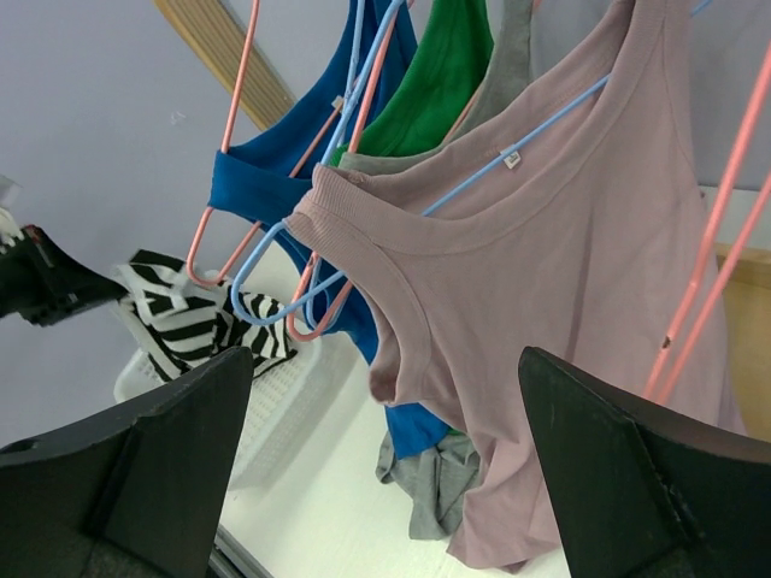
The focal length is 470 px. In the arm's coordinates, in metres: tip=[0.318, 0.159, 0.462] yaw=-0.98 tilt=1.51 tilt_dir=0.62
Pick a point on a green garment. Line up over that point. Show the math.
Green garment: pixel (448, 66)
Where the gripper would land: (574, 547)
Gap right in the picture ≈ 0.021 m, ignoring height (the point only appears left of the landing spot because of the viewpoint)
Gap up in the picture ≈ 0.261 m
Picture right, in the arm's axes = (cos(yaw), sin(yaw)) = (cos(-0.98), sin(-0.98)) = (0.557, -0.830)
Picture up, in the arm's axes = (-sin(yaw), cos(yaw)) = (0.830, 0.557)
Move = gap right * picture right + gap up * picture up = 0.021 * (0.557, -0.830) + 0.261 * (0.830, 0.557) = (0.228, 0.128) m
Goal = tip + move = (0.318, 0.159) + (0.228, 0.128) = (0.546, 0.287) m
Length of the move = sqrt(0.228^2 + 0.128^2) = 0.261 m
Lined up before moving (within 0.02 m)? 0.261 >= 0.02, so no
